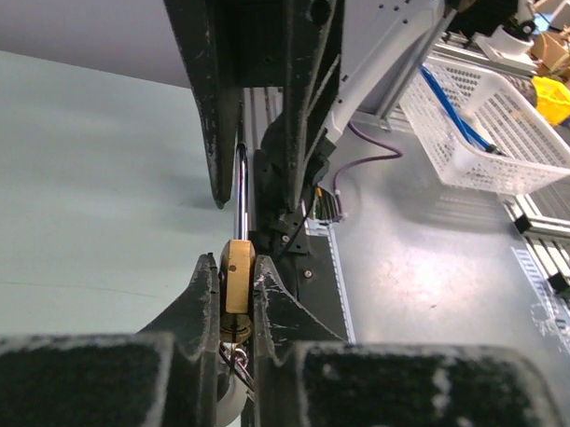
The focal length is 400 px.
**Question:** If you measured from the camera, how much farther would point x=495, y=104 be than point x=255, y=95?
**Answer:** approx. 17 cm

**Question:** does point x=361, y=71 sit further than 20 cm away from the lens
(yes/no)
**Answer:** yes

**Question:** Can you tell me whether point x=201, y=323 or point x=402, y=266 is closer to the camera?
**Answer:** point x=201, y=323

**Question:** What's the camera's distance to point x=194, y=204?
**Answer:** approx. 56 cm

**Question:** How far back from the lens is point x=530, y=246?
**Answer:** approx. 74 cm

